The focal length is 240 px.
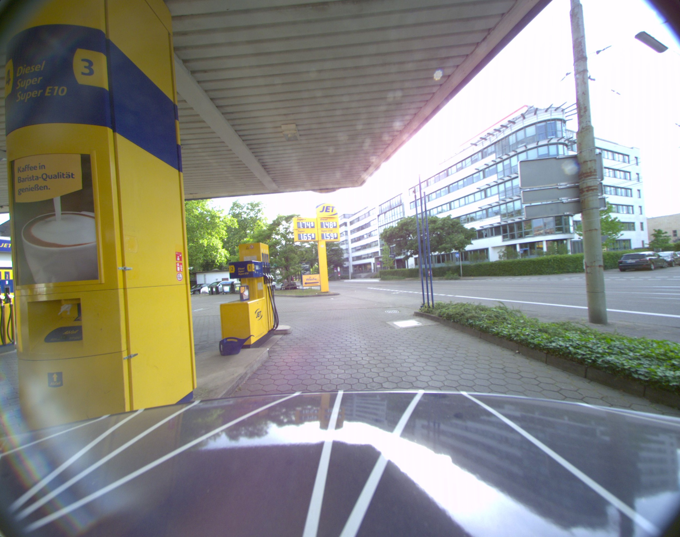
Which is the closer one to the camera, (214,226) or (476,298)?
(476,298)

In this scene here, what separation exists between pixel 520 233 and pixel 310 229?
30473 millimetres

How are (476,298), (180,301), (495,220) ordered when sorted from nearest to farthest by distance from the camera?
(180,301) < (476,298) < (495,220)

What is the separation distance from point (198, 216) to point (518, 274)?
4443 cm

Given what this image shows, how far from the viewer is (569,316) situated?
8038 millimetres

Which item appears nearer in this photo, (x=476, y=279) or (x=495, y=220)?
(x=476, y=279)

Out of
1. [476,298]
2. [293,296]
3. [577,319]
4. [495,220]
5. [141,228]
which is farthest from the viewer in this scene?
[495,220]

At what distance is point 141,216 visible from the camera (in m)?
2.25

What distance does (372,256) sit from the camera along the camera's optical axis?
74.1 meters

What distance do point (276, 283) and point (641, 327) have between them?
94.0 feet

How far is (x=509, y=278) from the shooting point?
2544 centimetres

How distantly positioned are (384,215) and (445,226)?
33676 mm

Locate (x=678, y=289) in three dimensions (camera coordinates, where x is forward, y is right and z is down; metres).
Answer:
(11.40, 16.08, 0.85)

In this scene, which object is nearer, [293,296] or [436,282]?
[293,296]

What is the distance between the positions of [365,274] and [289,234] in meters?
39.5

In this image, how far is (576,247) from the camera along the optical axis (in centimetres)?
3635

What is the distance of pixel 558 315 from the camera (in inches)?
324

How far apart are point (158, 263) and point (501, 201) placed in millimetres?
42639

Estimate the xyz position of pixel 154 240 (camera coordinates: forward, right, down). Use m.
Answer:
(2.38, -1.87, -0.30)

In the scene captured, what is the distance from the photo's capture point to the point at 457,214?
42369 mm

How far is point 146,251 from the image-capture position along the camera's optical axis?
7.52ft

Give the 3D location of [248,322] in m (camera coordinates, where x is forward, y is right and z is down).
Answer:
(4.72, -1.83, 1.01)

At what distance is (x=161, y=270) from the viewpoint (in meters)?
2.45
